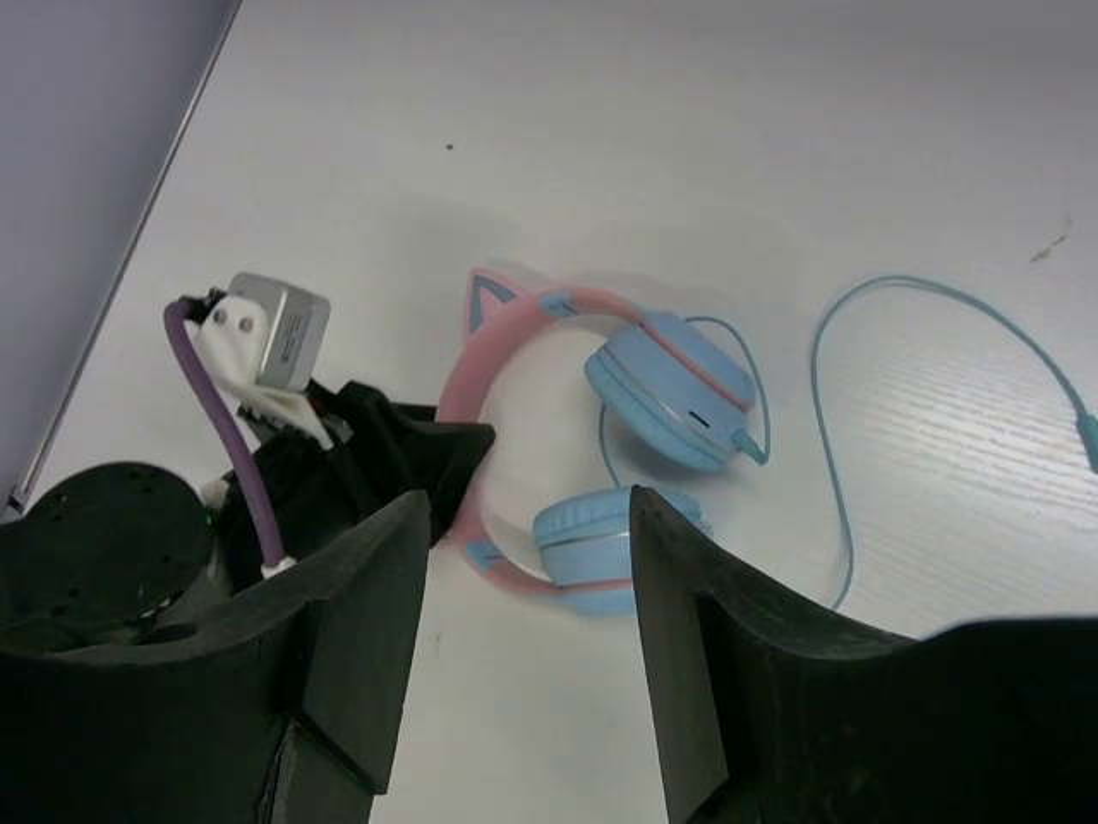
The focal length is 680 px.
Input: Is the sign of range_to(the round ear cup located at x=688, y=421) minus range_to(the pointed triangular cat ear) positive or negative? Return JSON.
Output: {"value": "negative"}
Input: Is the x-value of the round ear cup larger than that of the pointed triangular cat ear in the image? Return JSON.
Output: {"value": "yes"}
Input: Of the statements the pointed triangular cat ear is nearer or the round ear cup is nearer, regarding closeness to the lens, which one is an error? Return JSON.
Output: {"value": "the pointed triangular cat ear is nearer"}
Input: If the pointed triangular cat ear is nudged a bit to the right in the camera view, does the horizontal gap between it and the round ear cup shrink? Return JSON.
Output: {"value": "yes"}
